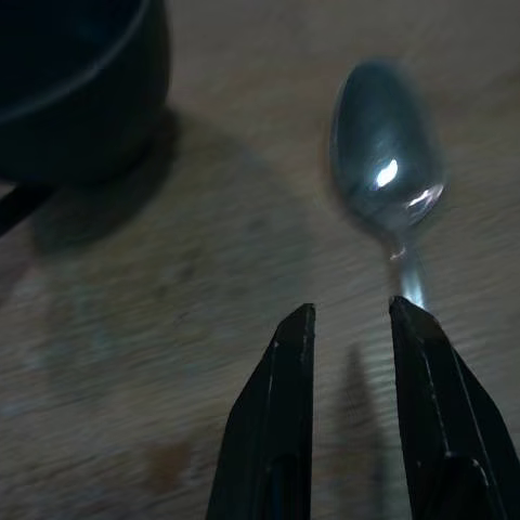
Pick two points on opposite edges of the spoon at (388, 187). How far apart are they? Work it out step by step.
Physical span ~ 3.9 cm
Opposite edges: (347, 207), (440, 164)
Span in pixels = sqrt((440 - 347)**2 + (207 - 164)**2) = 102 px
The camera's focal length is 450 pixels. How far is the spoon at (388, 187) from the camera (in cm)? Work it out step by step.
Distance = focal length * physical span / span in pixels = 450 * 3.9 / 102 = 17.2 cm
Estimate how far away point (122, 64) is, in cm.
11.3
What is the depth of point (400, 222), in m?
0.156
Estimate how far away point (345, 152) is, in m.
0.161
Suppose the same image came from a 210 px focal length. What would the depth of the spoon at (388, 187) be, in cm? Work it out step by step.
Distance = focal length * physical span / span in pixels = 210 * 3.9 / 102 = 8.0 cm
